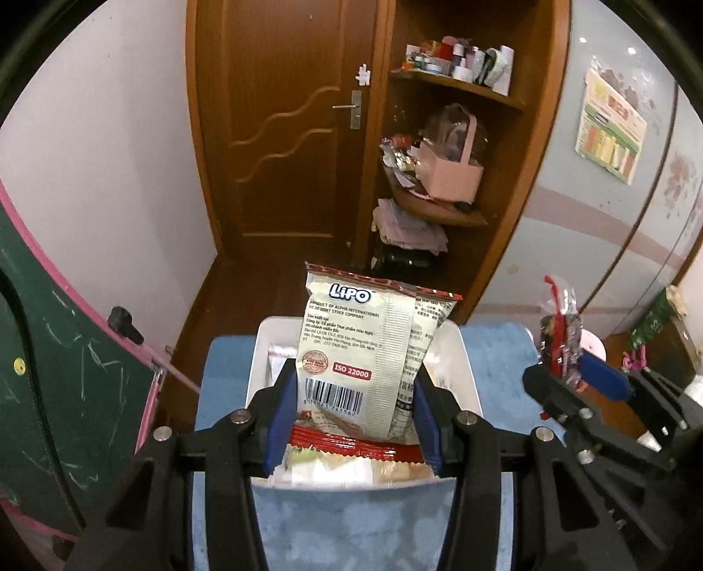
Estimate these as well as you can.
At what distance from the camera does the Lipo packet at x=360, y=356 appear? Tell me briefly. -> 10.5 centimetres from the camera.
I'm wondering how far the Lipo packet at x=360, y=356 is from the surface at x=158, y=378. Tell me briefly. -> Looks like 65.5 centimetres.
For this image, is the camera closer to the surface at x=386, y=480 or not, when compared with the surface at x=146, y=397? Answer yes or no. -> yes
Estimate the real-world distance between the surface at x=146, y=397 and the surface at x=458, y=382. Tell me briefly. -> Estimated: 66.1 centimetres.
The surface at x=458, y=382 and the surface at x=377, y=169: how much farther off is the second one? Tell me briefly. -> The surface at x=377, y=169 sits 81.7 centimetres further back.
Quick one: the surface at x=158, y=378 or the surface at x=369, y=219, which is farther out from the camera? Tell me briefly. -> The surface at x=369, y=219 is more distant.
